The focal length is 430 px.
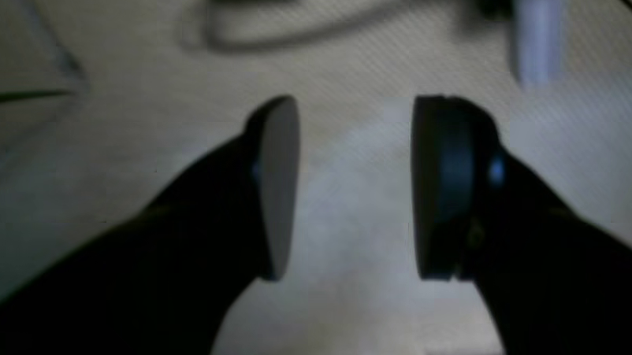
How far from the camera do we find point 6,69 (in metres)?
0.219

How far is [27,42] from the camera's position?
20.8 centimetres

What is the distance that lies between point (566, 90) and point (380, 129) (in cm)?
9.5

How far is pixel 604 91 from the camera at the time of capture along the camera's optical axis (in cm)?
19.2

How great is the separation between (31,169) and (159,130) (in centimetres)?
8.6

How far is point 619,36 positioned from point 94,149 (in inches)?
10.69

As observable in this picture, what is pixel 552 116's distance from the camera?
0.205 metres

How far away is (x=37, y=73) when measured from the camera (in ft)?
0.722

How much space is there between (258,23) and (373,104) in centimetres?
6.8

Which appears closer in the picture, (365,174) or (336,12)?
(336,12)

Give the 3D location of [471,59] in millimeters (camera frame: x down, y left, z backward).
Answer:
(-56, -74, -193)

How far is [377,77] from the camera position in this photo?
205mm

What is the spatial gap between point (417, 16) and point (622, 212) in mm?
188

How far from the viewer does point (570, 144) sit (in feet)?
0.710

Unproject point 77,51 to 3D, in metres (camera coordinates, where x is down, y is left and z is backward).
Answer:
(-0.059, 0.109, -0.209)

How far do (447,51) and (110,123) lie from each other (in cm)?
17.7

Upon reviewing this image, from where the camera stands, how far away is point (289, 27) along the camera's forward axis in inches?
7.54

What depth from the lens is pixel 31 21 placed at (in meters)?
0.201

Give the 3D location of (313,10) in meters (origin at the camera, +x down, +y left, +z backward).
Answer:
(-0.073, 0.001, -0.184)

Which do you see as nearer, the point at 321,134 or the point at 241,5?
the point at 241,5

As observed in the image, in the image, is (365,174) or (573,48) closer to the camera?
(573,48)
